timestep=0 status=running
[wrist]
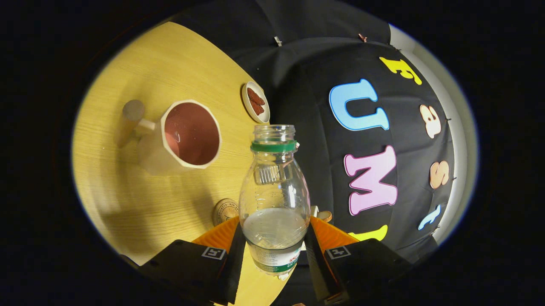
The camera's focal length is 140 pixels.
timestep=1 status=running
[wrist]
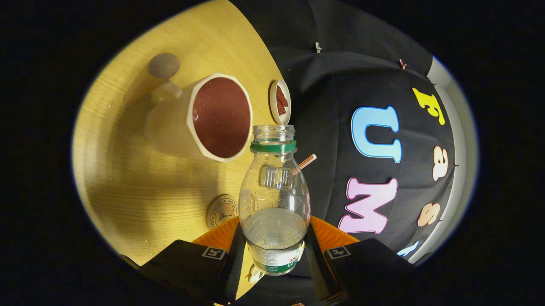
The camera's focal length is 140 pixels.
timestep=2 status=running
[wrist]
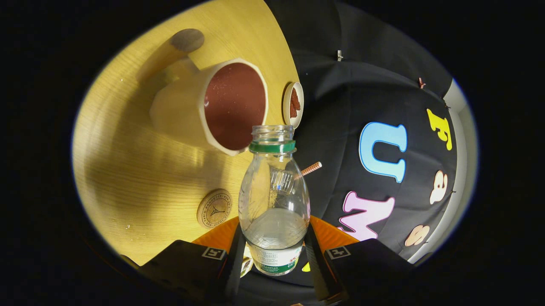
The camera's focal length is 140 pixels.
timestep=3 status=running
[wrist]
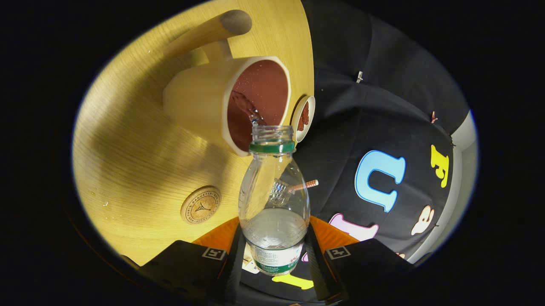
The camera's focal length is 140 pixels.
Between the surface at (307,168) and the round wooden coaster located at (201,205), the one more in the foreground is the round wooden coaster located at (201,205).
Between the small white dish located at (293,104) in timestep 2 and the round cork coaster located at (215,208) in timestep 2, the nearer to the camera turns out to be the round cork coaster.
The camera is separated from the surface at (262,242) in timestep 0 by nine centimetres.
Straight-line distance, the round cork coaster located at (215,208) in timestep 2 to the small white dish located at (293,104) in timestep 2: fifty-three centimetres.
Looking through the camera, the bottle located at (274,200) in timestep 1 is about nine centimetres away.
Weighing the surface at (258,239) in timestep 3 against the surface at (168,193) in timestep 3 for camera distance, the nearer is the surface at (258,239) in timestep 3.
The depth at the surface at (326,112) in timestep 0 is sixty-three centimetres.
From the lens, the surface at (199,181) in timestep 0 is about twenty-six centimetres away.
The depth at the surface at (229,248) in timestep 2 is seven centimetres.
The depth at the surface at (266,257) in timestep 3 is nine centimetres.
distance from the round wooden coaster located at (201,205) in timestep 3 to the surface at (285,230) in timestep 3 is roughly twenty-three centimetres
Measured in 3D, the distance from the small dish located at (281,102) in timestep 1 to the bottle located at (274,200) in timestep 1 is fifty-six centimetres.
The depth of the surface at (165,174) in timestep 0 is eighteen centimetres.
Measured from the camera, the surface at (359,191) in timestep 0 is fifty-nine centimetres away.
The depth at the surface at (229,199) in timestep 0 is thirty-two centimetres.
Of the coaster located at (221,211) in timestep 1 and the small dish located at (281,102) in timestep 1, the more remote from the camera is the small dish.
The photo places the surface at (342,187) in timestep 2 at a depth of fifty-seven centimetres.
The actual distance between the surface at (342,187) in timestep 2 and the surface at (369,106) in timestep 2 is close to fifty-three centimetres.
